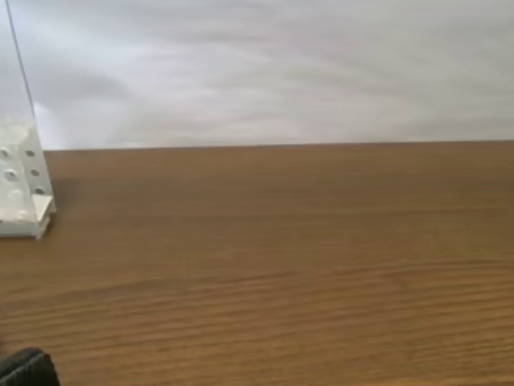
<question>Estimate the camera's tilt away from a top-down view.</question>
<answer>62°</answer>
